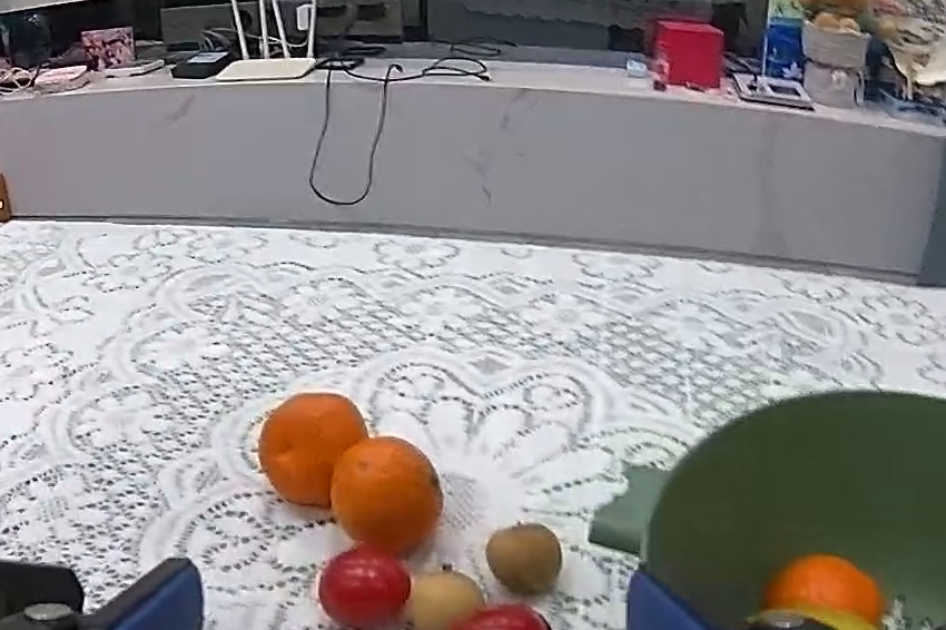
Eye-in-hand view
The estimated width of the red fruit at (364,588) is 3 cm.
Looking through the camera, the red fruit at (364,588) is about 28 cm away.
